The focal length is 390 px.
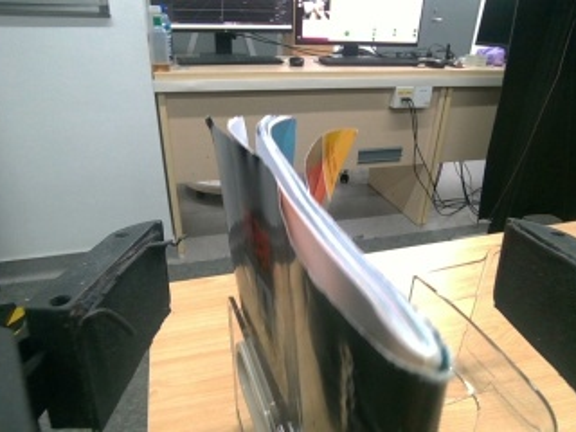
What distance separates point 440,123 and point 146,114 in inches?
49.09

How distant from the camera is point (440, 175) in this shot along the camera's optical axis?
6.574 feet

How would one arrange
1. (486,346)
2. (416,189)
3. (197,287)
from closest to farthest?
1. (486,346)
2. (197,287)
3. (416,189)

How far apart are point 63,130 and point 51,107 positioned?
83 mm

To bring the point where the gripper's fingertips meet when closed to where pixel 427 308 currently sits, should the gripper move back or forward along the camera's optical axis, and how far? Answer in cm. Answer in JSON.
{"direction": "forward", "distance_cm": 20.8}

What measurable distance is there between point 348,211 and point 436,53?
35.19 inches

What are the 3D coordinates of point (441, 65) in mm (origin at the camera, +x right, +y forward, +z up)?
(692, 1742, 675)

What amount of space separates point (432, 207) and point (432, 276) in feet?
5.978

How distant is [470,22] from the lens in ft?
14.356

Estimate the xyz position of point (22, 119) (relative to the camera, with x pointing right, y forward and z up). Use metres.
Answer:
(-0.880, 1.292, 0.319)

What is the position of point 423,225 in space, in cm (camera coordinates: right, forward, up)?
(69.3, 198.5, -5.1)

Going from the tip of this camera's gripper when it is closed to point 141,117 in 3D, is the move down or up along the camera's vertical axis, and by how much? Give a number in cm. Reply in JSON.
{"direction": "up", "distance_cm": 35.7}

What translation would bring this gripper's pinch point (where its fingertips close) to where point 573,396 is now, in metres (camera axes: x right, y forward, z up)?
(0.264, 0.257, -0.166)

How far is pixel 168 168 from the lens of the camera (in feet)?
4.951

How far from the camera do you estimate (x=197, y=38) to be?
1.941 meters

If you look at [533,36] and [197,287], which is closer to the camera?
[197,287]

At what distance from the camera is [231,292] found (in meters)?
0.505

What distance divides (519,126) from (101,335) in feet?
5.912

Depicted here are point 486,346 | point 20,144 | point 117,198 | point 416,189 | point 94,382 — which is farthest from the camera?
point 416,189

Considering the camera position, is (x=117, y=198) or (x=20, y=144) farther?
(x=117, y=198)

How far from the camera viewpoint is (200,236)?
1843 mm

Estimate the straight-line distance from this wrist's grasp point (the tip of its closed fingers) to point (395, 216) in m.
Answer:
2.042

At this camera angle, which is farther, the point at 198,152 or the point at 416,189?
the point at 416,189

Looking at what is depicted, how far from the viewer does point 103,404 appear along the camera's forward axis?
67mm

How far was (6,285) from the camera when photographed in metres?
1.466

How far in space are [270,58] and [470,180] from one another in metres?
1.225

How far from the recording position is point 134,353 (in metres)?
0.077
